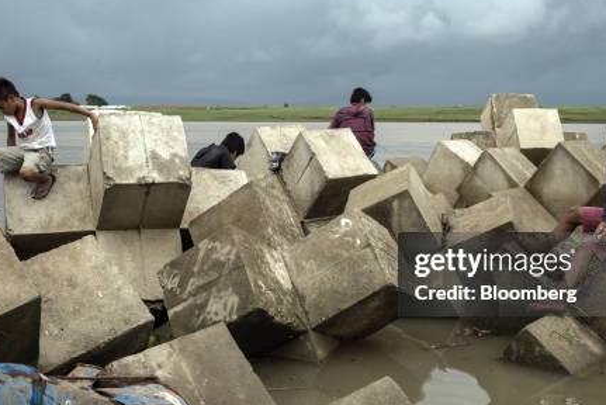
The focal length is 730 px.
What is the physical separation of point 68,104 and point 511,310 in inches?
151

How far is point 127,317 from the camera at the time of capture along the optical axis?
13.7 feet

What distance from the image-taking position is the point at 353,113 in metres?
9.72

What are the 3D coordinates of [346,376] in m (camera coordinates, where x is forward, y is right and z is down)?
(4.66, 0.28, 1.10)

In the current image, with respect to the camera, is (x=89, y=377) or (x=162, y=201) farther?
(x=162, y=201)

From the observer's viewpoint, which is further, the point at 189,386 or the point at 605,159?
the point at 605,159

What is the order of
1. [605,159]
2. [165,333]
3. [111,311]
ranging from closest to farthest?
[111,311] → [165,333] → [605,159]

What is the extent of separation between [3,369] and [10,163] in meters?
3.25

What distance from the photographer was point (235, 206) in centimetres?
539

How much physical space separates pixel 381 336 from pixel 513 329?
1.00 metres

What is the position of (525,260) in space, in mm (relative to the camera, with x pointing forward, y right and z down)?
(5783, 1766, 464)

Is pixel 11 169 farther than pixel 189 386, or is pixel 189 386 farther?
pixel 11 169

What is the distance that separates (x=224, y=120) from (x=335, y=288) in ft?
216

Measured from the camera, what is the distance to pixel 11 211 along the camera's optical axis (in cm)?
541

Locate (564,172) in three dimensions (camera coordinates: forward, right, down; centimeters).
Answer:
(726, 262, -30)

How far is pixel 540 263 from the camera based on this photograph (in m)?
5.82

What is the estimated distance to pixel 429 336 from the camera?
5.49 m

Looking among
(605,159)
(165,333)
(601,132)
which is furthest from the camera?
(601,132)

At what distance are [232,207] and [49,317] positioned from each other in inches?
67.2

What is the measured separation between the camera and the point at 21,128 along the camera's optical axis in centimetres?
566

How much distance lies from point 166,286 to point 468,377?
2.03 meters

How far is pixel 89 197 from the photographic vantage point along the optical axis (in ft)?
18.6

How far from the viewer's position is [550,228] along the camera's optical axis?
21.9ft
